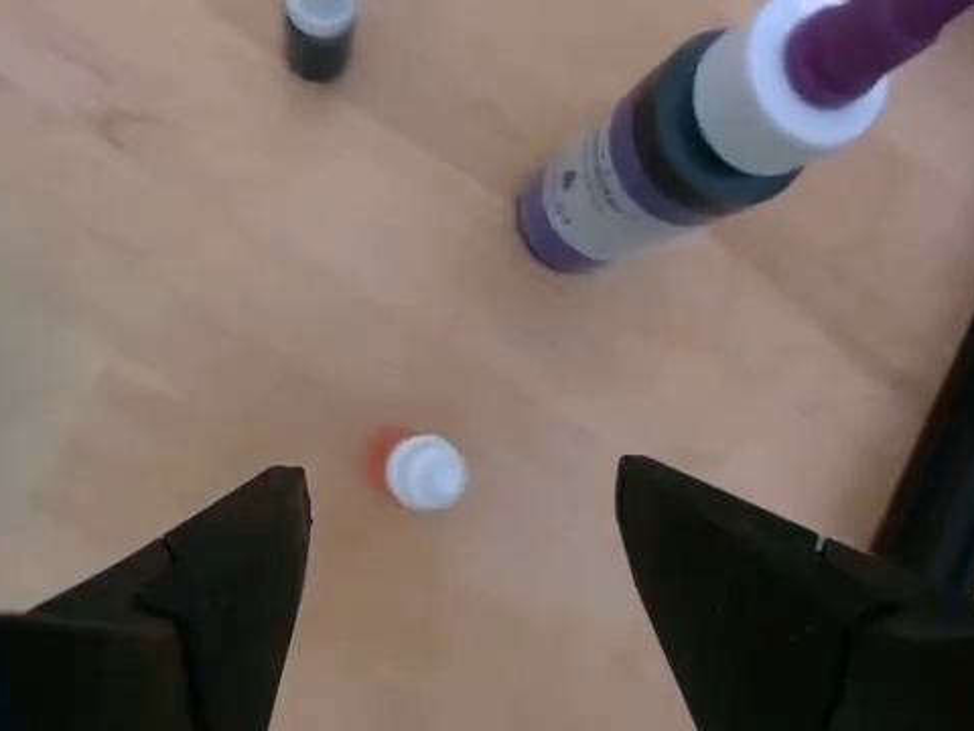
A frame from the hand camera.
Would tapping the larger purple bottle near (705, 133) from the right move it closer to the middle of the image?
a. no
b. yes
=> b
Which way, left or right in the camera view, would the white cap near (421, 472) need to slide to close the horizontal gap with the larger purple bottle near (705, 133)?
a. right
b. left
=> a
